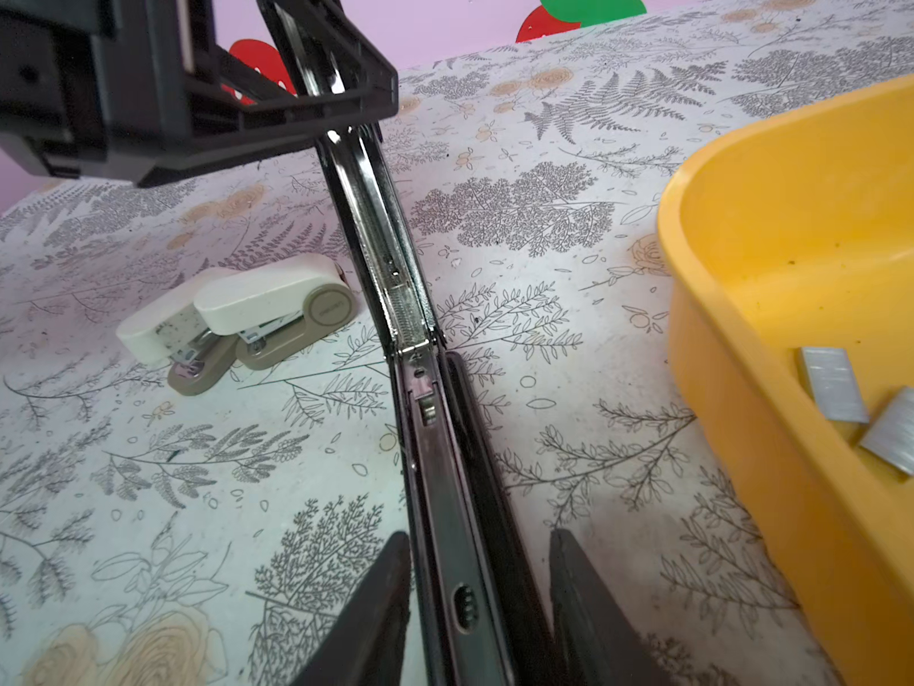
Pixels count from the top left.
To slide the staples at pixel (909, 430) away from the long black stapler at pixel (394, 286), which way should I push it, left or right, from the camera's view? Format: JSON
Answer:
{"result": "right"}
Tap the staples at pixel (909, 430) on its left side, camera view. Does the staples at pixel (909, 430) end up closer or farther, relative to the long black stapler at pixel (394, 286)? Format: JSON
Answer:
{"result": "farther"}
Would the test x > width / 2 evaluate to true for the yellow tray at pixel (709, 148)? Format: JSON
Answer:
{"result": "yes"}
